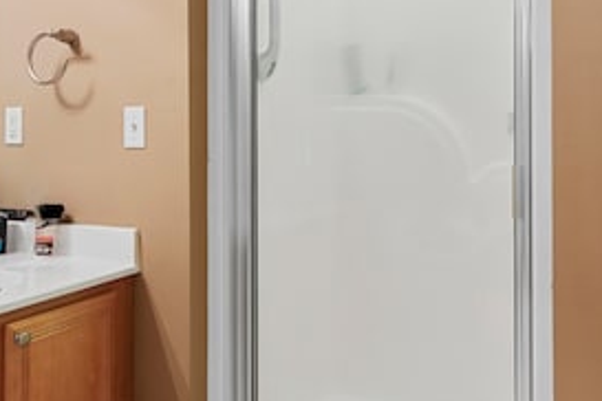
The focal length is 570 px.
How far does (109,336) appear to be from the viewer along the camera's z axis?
170cm

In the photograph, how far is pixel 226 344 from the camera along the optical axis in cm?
179

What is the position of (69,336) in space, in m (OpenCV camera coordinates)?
(-0.60, 0.34, 1.56)

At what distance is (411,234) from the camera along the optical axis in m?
1.82

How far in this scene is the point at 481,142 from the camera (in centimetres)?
158

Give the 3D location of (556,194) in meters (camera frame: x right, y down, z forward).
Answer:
(0.54, -0.02, 1.17)

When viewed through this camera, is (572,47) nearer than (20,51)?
Yes

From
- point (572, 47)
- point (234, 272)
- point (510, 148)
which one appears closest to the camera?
point (572, 47)

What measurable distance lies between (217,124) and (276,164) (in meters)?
0.24

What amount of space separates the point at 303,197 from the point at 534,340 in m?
0.83

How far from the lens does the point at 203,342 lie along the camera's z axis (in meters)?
1.78

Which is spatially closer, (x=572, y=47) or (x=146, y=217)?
(x=572, y=47)

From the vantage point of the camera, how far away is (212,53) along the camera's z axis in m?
1.70

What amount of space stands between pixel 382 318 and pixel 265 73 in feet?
2.97

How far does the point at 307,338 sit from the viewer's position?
6.49 ft

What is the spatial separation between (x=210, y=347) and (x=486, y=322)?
82 centimetres

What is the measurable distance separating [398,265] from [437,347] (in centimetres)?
28

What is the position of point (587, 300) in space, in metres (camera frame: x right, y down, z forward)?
(0.58, 0.20, 1.14)

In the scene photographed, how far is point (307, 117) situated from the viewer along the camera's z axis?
1.87 meters

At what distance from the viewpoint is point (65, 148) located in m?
1.85

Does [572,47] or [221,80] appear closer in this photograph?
[572,47]

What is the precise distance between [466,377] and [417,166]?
2.13 feet

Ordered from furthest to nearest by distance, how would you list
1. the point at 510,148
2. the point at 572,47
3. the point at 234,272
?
the point at 234,272, the point at 510,148, the point at 572,47
